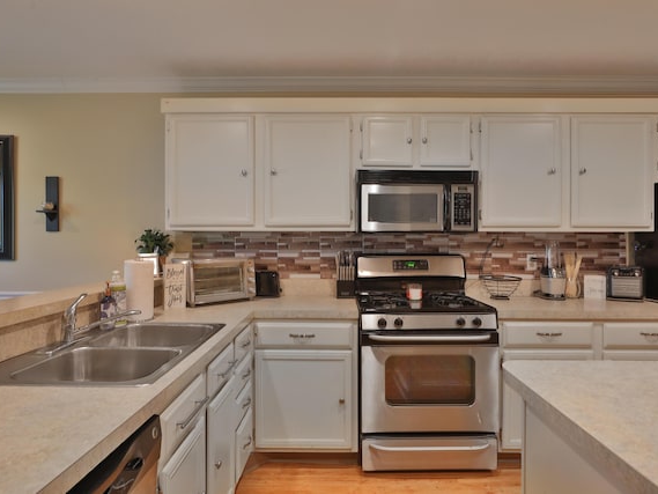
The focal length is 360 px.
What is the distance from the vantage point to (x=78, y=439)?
27.5 inches

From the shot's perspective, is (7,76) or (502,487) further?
(7,76)

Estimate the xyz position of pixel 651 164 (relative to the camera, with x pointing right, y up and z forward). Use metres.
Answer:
(2.03, 0.52, 2.19)

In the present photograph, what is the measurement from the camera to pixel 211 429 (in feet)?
4.41

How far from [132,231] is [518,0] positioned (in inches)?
108

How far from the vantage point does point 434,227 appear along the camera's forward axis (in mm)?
2226

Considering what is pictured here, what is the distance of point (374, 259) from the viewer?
2.42 m

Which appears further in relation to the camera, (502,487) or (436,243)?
(436,243)

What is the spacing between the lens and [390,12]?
1796mm

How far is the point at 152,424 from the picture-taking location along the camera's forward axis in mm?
876

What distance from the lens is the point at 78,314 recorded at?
1523mm

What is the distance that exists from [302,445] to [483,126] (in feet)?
7.20

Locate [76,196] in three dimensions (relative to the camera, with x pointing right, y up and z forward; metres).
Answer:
(-1.84, 0.37, 2.66)

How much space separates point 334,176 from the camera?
2261mm

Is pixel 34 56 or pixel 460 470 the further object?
pixel 34 56

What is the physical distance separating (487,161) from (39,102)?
3.15 metres

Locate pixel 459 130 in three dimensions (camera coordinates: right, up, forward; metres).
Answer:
(0.83, 0.74, 2.24)

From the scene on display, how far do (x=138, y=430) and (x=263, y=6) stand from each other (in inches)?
73.4

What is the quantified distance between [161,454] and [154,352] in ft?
1.43

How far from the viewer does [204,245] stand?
8.58ft

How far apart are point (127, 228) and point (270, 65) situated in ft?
5.06
